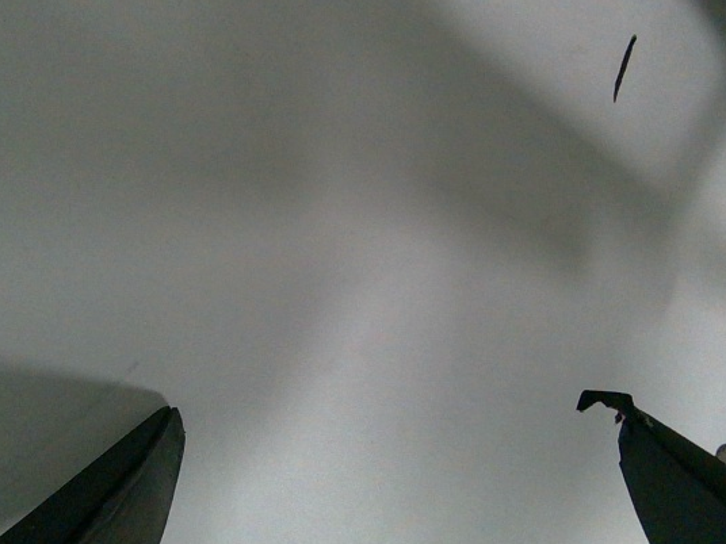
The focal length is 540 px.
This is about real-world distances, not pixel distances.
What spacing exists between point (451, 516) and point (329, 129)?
0.11 m

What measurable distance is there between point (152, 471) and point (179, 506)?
0.02 m

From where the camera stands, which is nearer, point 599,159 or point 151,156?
point 151,156

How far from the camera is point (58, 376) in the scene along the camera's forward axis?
0.09m

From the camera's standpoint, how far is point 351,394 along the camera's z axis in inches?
4.91

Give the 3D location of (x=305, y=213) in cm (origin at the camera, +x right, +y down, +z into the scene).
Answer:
(-1.2, -1.2, 11.2)

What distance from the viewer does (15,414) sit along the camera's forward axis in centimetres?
8.3

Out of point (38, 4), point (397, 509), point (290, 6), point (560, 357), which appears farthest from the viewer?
point (560, 357)

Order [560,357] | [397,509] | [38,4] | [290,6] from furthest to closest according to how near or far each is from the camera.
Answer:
[560,357], [397,509], [290,6], [38,4]

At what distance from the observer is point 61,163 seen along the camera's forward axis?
84 mm

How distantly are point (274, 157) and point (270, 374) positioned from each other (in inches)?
1.73

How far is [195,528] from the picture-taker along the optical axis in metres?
0.10

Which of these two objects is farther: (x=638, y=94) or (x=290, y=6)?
(x=638, y=94)

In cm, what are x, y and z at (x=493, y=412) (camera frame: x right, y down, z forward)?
(3.9, 4.2, 16.0)

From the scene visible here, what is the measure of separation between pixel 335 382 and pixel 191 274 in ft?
0.14

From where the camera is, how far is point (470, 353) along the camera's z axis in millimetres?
151

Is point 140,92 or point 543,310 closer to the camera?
point 140,92

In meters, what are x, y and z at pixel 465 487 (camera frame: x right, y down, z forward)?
(0.030, 0.063, 0.155)

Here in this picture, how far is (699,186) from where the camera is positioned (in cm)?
23.3

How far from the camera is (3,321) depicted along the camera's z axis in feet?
0.27

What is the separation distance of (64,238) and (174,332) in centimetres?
2.5

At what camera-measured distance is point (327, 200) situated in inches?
4.54

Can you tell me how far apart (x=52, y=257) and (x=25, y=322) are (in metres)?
0.01
